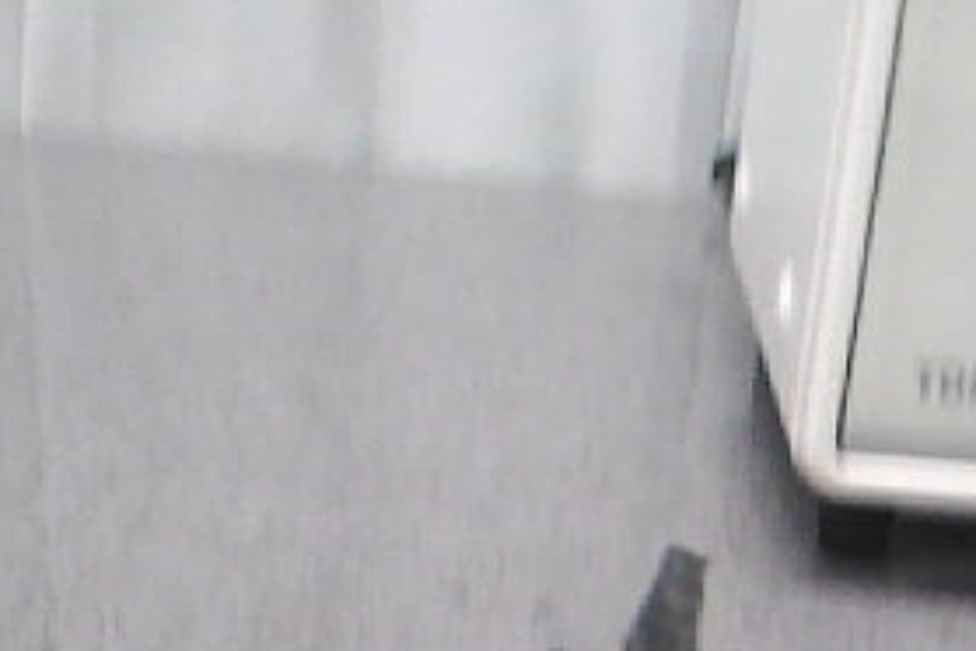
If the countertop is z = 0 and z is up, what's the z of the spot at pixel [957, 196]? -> 9.4 cm
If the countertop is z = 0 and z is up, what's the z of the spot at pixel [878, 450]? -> 3.4 cm
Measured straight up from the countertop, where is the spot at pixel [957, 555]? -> 0.0 cm
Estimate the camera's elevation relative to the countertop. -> 17.1 cm
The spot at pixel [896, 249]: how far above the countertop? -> 8.0 cm
